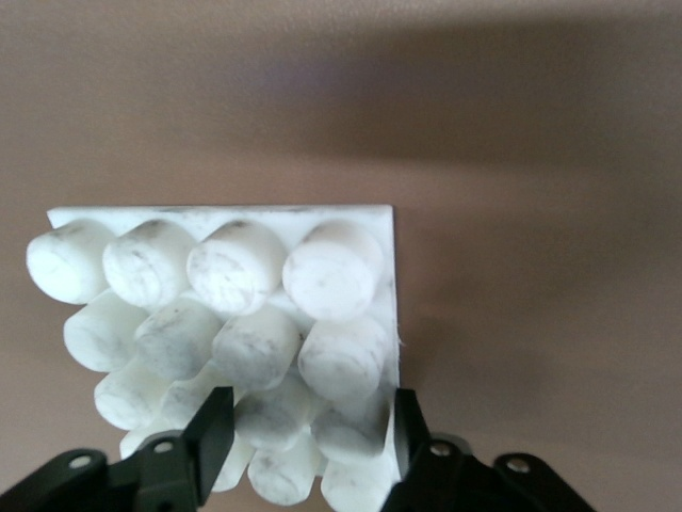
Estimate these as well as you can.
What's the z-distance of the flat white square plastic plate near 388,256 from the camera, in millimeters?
132 millimeters.
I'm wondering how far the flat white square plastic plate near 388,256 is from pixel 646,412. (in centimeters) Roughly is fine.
10 centimeters.
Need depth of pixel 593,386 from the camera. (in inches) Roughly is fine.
5 inches.
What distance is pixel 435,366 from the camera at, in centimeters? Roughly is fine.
15 centimeters.
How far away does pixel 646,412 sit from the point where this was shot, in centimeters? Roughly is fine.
14 centimeters.
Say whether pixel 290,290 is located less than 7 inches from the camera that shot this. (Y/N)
Y.
